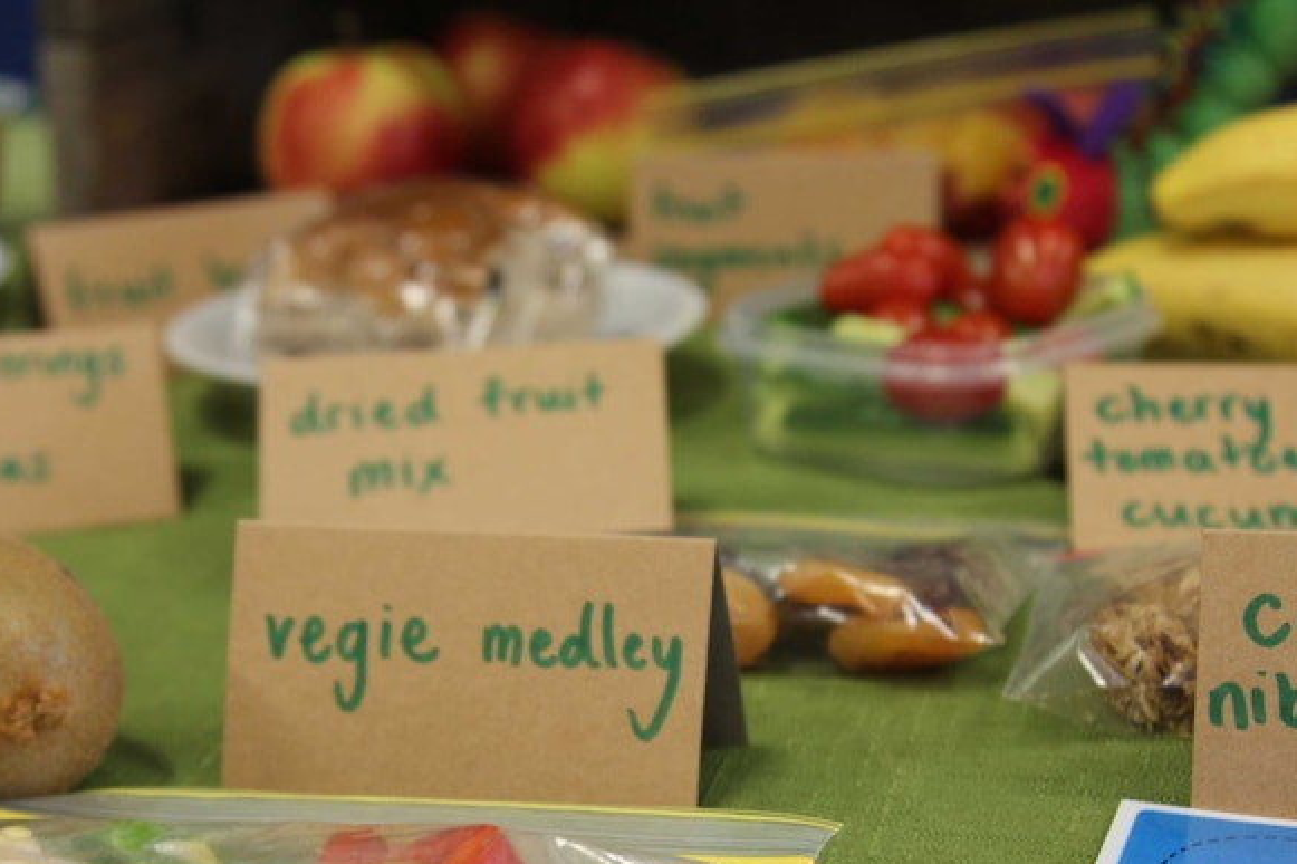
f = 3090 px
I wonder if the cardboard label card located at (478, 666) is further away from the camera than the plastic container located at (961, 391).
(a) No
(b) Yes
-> a
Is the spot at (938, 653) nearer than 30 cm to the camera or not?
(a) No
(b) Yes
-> a
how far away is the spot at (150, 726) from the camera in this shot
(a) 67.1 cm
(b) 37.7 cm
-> a
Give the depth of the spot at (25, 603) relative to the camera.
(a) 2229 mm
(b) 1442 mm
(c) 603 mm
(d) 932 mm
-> c
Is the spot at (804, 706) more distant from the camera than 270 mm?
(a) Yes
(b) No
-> a
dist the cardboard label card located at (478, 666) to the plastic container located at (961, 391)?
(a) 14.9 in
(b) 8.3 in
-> b
